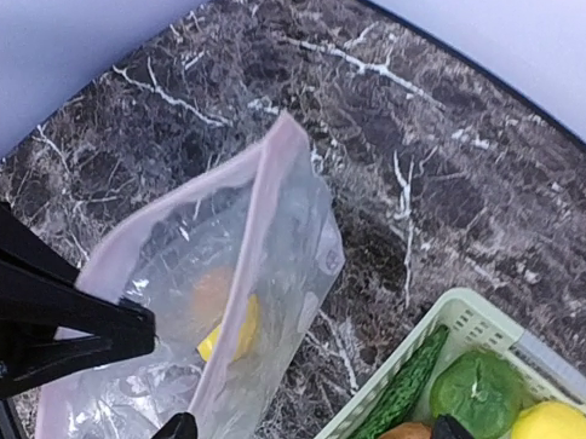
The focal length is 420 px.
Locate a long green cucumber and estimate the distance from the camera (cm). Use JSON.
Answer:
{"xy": [386, 421], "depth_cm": 29.4}

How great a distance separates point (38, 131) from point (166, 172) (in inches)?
11.96

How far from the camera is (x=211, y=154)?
1.589 feet

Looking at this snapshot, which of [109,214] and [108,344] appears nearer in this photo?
[108,344]

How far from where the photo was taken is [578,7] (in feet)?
1.026

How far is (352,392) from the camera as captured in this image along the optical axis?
33.6 cm

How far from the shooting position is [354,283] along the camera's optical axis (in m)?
0.381

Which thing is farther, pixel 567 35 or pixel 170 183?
pixel 170 183

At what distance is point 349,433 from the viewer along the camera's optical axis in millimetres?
296

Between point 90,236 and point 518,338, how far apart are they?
464 millimetres

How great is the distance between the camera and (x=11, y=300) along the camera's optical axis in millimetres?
108

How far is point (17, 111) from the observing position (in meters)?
0.577

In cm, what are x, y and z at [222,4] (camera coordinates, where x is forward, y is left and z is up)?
(63.6, 12.3, 36.6)

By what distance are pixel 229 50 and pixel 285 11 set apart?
11.1 cm

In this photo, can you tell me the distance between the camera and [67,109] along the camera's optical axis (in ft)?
1.954

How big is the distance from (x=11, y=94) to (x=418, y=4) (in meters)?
0.646

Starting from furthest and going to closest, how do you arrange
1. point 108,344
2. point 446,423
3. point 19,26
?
point 19,26, point 108,344, point 446,423

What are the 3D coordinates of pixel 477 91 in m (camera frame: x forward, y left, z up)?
(0.454, -0.223, 0.157)
